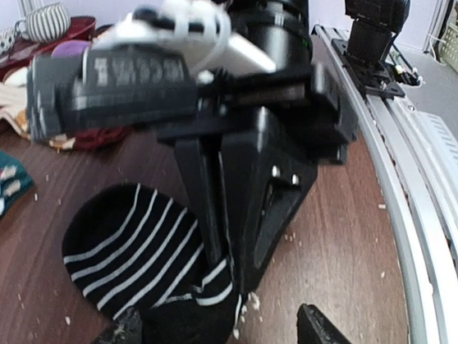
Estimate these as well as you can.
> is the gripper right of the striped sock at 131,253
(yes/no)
Yes
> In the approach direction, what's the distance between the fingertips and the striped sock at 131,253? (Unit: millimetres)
Looks like 60 mm.
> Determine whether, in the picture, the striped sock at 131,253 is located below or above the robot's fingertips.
The striped sock at 131,253 appears above the robot's fingertips in the picture.
